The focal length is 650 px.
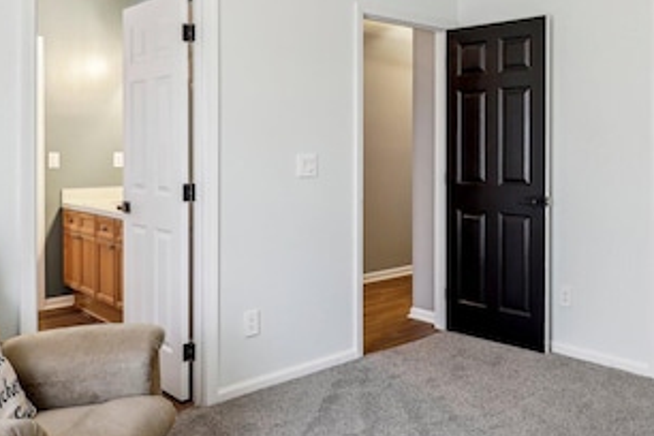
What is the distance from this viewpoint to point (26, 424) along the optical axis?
168 cm

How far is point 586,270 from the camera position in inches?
145

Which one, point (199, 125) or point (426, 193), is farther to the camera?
point (426, 193)

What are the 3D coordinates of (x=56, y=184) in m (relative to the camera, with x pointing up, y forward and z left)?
(0.28, 5.25, 2.01)

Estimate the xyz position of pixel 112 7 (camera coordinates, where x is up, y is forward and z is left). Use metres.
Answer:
(1.69, 5.27, 1.68)

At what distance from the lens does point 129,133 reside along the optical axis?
12.3 ft

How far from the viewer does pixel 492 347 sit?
13.2ft

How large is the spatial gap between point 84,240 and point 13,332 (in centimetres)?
222

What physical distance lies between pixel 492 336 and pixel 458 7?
7.27 feet

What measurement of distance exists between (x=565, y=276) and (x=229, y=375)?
6.49ft

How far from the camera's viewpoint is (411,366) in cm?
376

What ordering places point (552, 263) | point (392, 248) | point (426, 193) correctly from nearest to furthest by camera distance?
1. point (552, 263)
2. point (426, 193)
3. point (392, 248)

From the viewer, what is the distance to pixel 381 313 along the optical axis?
4.96 meters

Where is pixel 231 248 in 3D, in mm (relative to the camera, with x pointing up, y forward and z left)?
(-140, 3365, 453)

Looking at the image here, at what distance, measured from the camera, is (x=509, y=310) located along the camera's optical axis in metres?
4.00

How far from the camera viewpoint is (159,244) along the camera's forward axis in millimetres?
3534

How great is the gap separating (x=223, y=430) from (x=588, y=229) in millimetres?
2222

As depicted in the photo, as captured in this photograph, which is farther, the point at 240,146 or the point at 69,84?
the point at 69,84

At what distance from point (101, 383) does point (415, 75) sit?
3.18 m

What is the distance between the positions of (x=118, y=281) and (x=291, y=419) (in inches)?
75.7

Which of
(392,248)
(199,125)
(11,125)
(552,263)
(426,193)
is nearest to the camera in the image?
(11,125)

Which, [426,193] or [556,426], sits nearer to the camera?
[556,426]

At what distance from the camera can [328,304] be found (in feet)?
12.4
